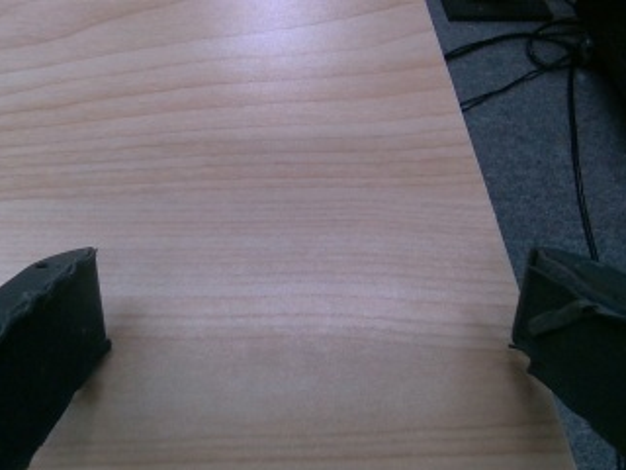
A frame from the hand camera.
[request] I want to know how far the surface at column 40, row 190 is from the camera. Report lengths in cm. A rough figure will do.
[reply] Roughly 13 centimetres.
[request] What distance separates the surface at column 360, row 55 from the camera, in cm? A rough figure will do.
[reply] It's about 17 centimetres away.
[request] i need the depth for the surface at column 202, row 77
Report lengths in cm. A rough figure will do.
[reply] The camera is 16 centimetres from the surface at column 202, row 77.
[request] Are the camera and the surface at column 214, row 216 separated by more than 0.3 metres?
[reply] No.
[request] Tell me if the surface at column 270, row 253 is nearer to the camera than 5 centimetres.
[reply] No.
